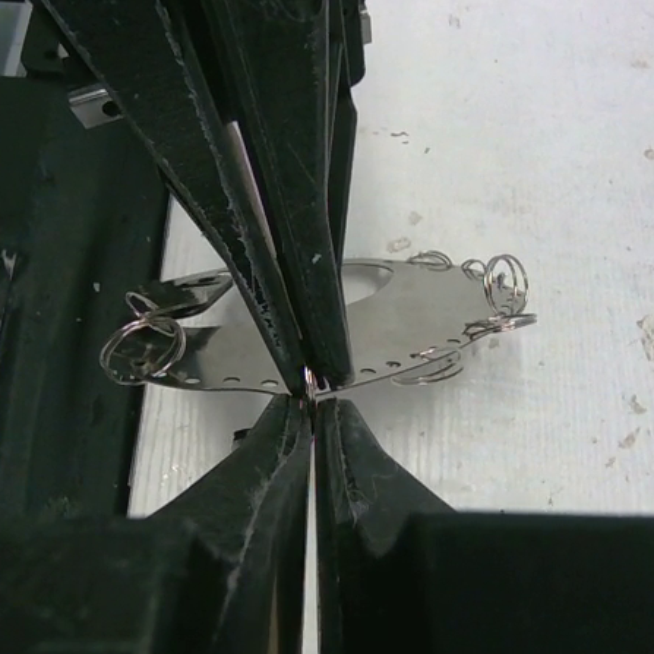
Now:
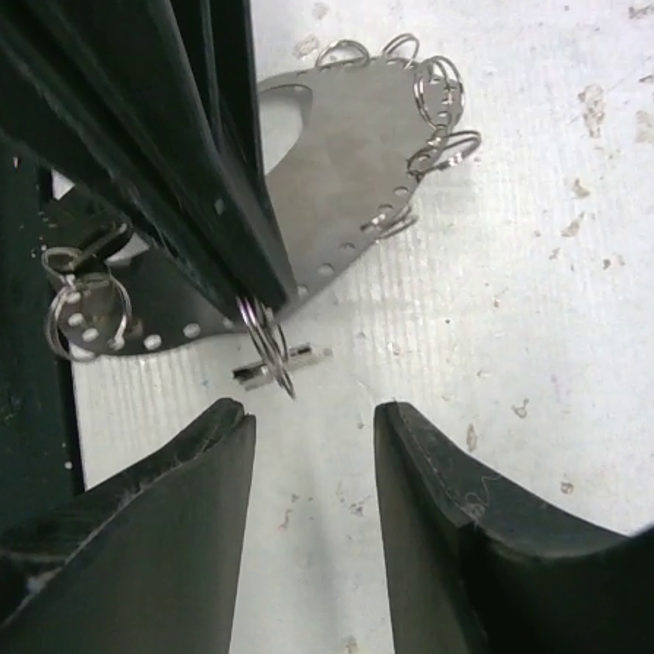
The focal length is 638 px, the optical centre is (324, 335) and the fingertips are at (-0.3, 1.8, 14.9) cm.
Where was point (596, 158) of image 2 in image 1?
[652, 380]
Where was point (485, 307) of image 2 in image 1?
[539, 503]
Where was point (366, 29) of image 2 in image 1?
[452, 240]
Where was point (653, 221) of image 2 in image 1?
out of view
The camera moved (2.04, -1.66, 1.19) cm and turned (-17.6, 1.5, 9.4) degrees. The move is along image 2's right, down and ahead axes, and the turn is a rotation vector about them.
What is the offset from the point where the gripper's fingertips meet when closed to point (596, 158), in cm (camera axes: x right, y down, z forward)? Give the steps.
Match in image 1: (652, 380)
Lens distortion: small
With the camera's turn undone = (652, 380) rotated by (17.6, -1.5, -9.4) degrees = (630, 127)
Disparity in x = 630 - 596 = 34 px
Pixels from centre = 630 - 324 = 306 px
Depth = (focal length × move right - pixels from centre × move ahead) / disparity = (638 × 2.04 - 306 × 1.19) / 34 = (1301.52 - 364.14) / 34 = 937.38 / 34 = 27.6 cm
Right of the camera = (x - centre x) × depth / focal length = (596 - 324) × 27.6 / 638 = 11.8 cm
Down from the camera = (y - centre y) × depth / focal length = (158 - 335) × 27.6 / 638 = -7.7 cm
Offset = (right, down, depth) - fingertips = (11.8, -7.7, 27.6) - (-0.3, 1.8, 14.9) = (12.1, -9.5, 12.7) cm
Between the fingers? no
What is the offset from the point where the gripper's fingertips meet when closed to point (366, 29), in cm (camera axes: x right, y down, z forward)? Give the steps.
Match in image 1: (452, 240)
Lens distortion: small
With the camera's turn undone = (452, 240) rotated by (17.6, -1.5, -9.4) degrees = (411, 3)
Disparity in x = 411 - 366 = 45 px
Pixels from centre = 411 - 324 = 87 px
Depth = (focal length × move right - pixels from centre × move ahead) / disparity = (638 × 2.04 - 87 × 1.19) / 45 = (1301.52 - 103.53) / 45 = 1197.99 / 45 = 26.6 cm
Right of the camera = (x - centre x) × depth / focal length = (366 - 324) × 26.6 / 638 = 1.8 cm
Down from the camera = (y - centre y) × depth / focal length = (29 - 335) × 26.6 / 638 = -12.8 cm
Offset = (right, down, depth) - fingertips = (1.8, -12.8, 26.6) - (-0.3, 1.8, 14.9) = (2.1, -14.6, 11.7) cm
Between the fingers? no
